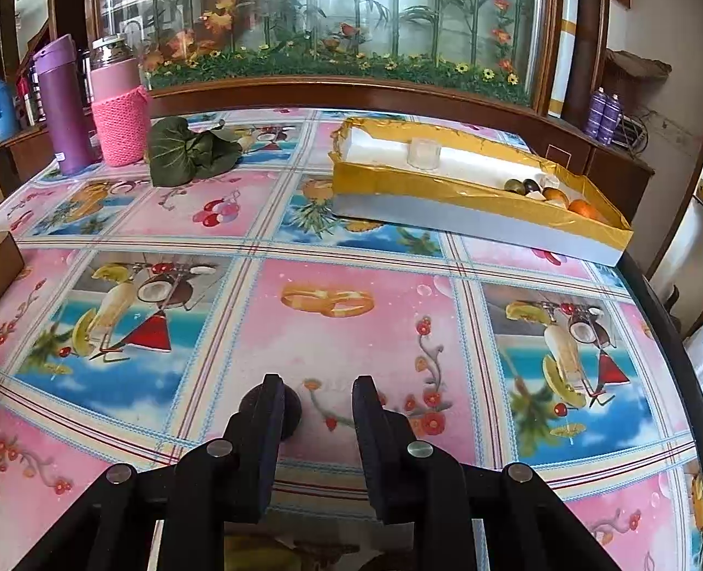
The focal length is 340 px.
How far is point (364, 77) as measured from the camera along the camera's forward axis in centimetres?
105.8

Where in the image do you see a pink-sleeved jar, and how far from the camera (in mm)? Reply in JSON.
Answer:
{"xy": [118, 111], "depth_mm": 303}

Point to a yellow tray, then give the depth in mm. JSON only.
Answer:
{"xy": [429, 192], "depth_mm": 236}

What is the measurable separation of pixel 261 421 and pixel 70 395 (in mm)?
133

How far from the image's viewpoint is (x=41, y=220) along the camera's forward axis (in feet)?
0.835

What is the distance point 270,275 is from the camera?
0.679 feet

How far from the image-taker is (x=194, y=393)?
0.469 ft

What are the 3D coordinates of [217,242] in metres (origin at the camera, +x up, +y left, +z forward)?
(0.032, 0.097, 0.230)

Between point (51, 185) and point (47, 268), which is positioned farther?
point (51, 185)

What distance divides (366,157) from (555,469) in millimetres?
344

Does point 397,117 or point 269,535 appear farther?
point 397,117

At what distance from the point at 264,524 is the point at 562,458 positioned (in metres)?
0.144

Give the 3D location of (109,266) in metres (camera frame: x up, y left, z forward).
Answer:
(0.016, 0.179, 0.203)

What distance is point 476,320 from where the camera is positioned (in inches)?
7.68

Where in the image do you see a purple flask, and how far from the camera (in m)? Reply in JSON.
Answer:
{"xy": [64, 105], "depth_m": 0.290}

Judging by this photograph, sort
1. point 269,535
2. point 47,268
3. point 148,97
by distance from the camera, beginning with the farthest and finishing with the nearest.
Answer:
point 148,97 > point 47,268 > point 269,535

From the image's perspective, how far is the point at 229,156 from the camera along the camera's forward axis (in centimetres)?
33.9

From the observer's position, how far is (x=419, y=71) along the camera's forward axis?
3.450 ft

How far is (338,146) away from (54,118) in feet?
1.392

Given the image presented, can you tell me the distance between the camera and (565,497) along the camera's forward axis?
113 millimetres
